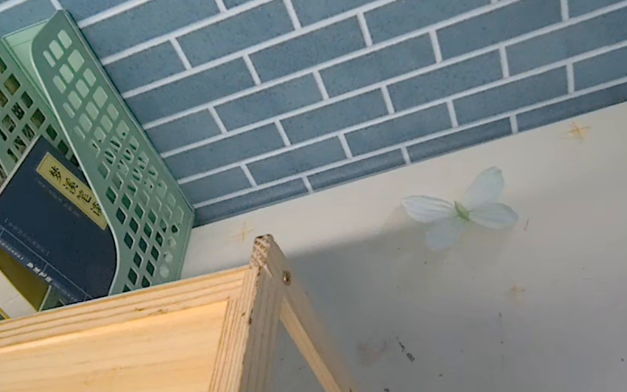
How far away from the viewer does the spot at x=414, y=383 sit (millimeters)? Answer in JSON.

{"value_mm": 442}

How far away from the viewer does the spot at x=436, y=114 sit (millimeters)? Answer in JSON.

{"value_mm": 615}

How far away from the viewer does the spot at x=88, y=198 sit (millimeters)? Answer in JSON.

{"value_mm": 584}

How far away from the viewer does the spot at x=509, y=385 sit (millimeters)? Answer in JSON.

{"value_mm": 413}

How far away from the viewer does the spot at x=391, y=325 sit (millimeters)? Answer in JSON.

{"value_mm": 488}

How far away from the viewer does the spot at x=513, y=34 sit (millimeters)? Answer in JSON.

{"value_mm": 555}

